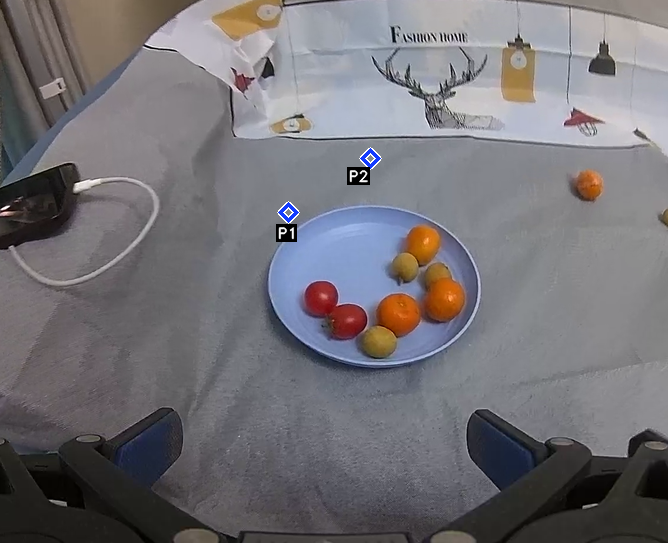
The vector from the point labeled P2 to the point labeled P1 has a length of 14.8 cm.
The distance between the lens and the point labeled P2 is 57.4 cm.
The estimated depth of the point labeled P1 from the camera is 50.5 cm.
